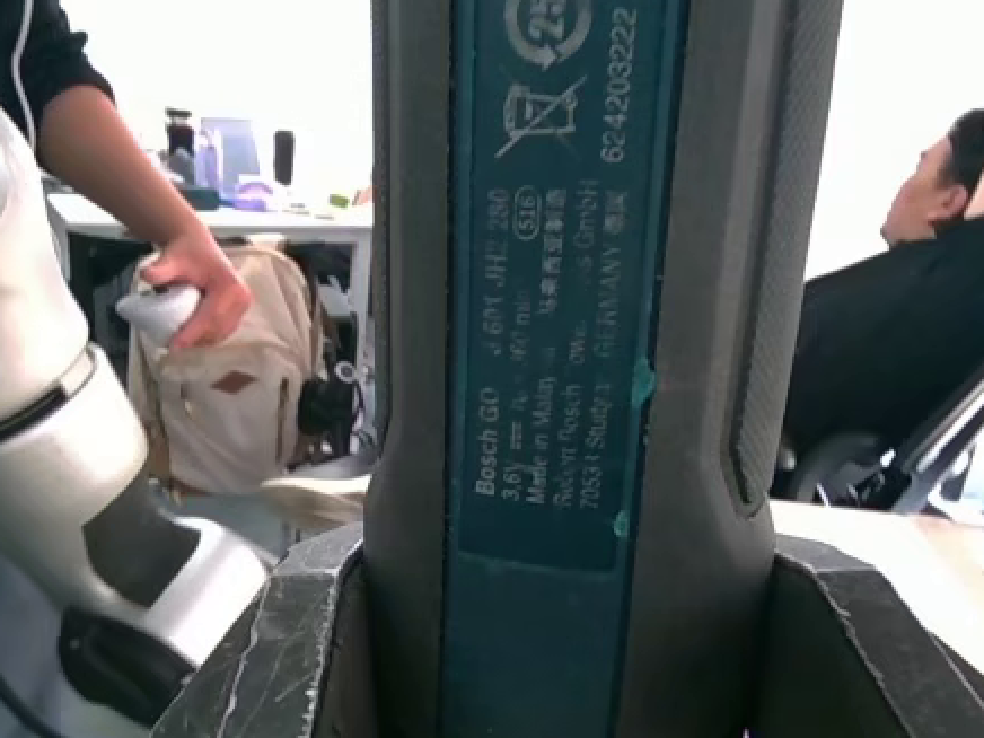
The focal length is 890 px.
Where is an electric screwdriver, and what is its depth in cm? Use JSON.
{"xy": [601, 84], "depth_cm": 6.0}
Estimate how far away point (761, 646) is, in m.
0.082
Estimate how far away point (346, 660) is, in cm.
7.2
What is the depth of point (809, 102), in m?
0.062
